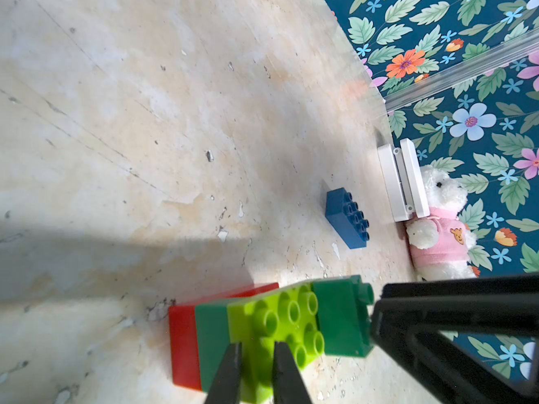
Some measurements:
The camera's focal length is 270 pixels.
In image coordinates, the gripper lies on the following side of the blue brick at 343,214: left.
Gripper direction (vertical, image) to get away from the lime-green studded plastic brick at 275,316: down.
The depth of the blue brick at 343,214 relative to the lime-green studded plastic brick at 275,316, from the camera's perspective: farther.
